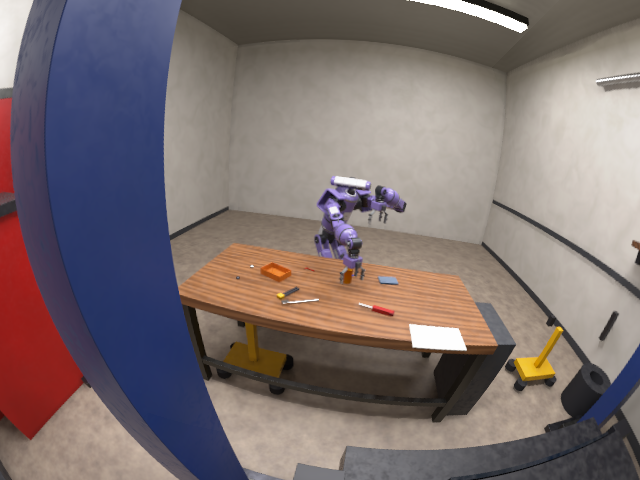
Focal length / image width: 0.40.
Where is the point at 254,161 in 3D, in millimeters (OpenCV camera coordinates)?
(-1519, -1820, 5595)

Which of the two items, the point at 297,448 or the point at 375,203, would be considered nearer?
the point at 297,448

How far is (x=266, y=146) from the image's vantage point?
5.42 metres

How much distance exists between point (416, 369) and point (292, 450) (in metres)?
1.27

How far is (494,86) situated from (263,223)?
604.3 centimetres

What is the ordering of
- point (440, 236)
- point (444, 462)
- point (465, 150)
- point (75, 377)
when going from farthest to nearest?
1. point (440, 236)
2. point (465, 150)
3. point (75, 377)
4. point (444, 462)

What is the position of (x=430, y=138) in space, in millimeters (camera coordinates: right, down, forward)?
(2327, -2137, 4737)

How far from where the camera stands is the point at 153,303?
0.31 meters

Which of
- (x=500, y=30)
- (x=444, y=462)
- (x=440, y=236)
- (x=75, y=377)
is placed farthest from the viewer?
(x=440, y=236)

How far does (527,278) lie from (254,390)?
14.254ft

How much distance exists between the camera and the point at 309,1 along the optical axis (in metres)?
2.78

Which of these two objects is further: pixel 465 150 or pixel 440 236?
pixel 440 236

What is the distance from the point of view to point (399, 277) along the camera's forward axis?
1.77m

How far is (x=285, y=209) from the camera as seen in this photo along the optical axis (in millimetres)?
5870

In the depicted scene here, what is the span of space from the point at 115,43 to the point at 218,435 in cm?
83.8

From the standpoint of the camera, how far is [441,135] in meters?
4.66

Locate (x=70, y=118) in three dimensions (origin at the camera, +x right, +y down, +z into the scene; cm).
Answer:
(-23.9, -11.6, 13.9)

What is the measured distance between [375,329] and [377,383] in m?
0.93

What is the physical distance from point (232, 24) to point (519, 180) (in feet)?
20.73

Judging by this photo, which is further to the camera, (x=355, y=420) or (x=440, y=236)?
(x=440, y=236)

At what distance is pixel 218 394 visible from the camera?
1.56 metres

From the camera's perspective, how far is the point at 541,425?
1.13 m

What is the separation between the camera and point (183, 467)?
14.13 inches
